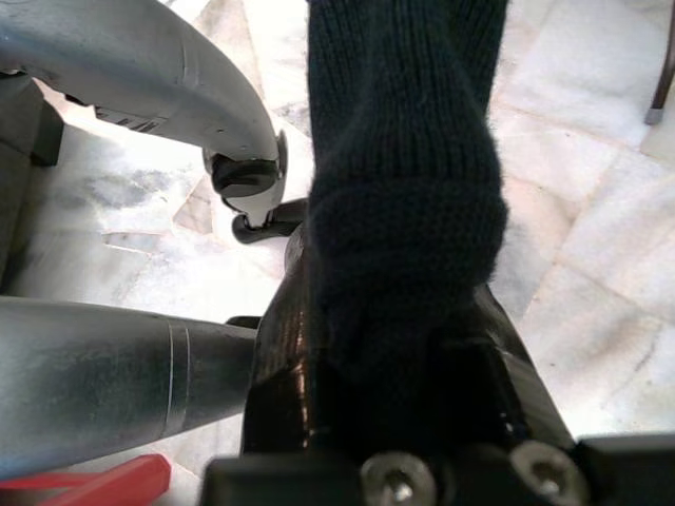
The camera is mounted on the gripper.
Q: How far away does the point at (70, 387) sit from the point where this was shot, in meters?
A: 0.215 meters
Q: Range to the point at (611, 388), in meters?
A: 0.674 meters
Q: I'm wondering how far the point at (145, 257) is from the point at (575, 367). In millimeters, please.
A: 807 millimeters
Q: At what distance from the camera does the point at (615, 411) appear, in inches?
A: 26.2 inches
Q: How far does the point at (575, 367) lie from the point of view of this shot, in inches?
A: 27.2 inches
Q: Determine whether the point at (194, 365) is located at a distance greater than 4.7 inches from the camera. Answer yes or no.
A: yes
